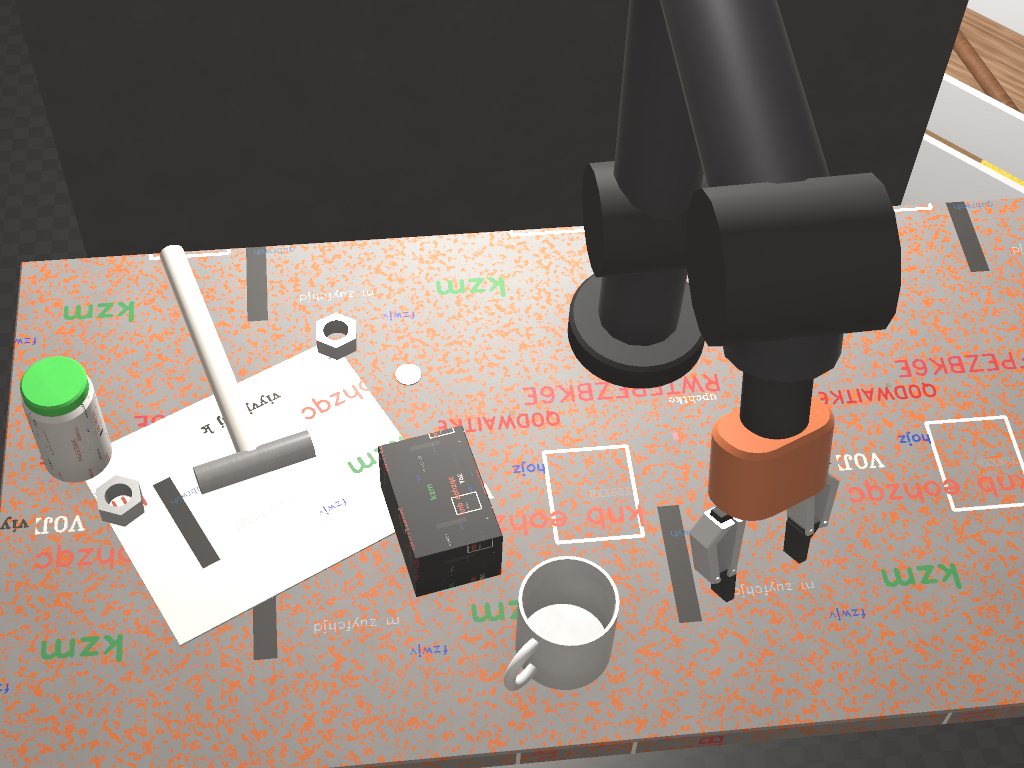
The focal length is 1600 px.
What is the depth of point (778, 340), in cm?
104.1
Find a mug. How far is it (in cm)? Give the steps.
Position in the image: (564, 615)
Edges: (553, 688), (576, 557)
Size in pixels = √((576 − 553)² + (688 − 557)²) = 133 px
Actual size ≈ 11.4 cm
Distance = focal length × actual size / size in pixels = 1600 × 11.4 / 133 = 137.1 cm
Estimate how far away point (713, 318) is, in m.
1.03
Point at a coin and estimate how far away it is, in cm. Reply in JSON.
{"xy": [408, 374], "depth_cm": 156.8}
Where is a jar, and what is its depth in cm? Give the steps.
Position in the image: (65, 419)
Edges: (32, 430), (99, 408)
Size in pixels = √((99 − 32)² + (430 − 408)²) = 71 px
Actual size ≈ 6.0 cm
Distance = focal length × actual size / size in pixels = 1600 × 6.0 / 71 = 135.2 cm
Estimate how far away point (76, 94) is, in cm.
187.4
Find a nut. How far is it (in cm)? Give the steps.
Position in the image: (332, 327)
Edges: (335, 313), (337, 359)
Size in pixels = √((337 − 335)² + (359 − 313)²) = 46 px
Actual size ≈ 4.7 cm
Distance = focal length × actual size / size in pixels = 1600 × 4.7 / 46 = 163.5 cm
